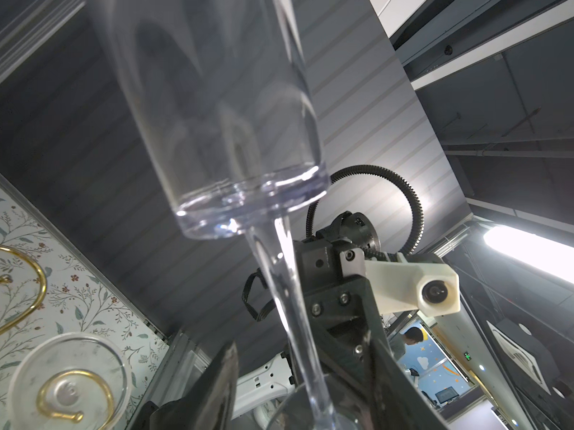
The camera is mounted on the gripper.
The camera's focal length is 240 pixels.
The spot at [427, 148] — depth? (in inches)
25.9in
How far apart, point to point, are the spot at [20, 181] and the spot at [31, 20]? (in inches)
13.7in
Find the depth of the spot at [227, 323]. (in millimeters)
761mm
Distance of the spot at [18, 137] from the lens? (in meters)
0.625m
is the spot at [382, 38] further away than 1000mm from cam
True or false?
False
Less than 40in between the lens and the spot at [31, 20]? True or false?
True
